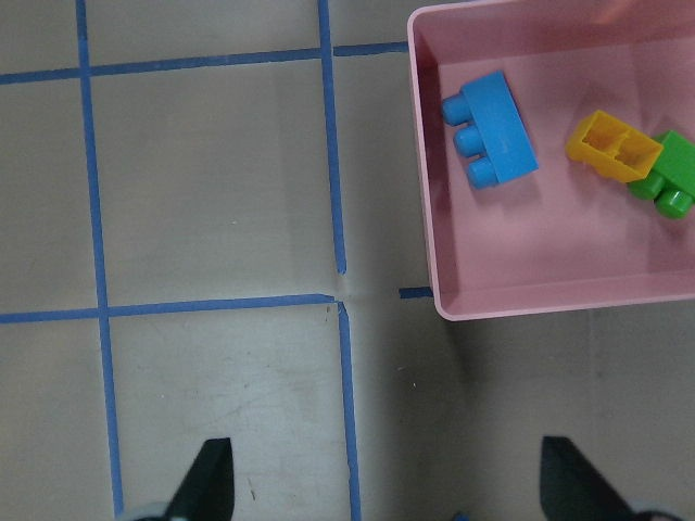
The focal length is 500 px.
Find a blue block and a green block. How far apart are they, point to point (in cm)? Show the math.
Blue block: pixel (495, 136), depth ≈ 44.9 cm
Green block: pixel (669, 183), depth ≈ 45.2 cm
Offset in the image plane ≈ 16.3 cm
Depth offset = 45.2 - 44.9 = 0.3 cm
Distance = sqrt(offset in the image plane^2 + depth offset^2) = sqrt(16.3^2 + 0.3^2) = 16.3 cm
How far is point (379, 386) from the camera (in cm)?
49.7
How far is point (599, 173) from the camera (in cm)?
46.3
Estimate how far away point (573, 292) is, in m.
0.443
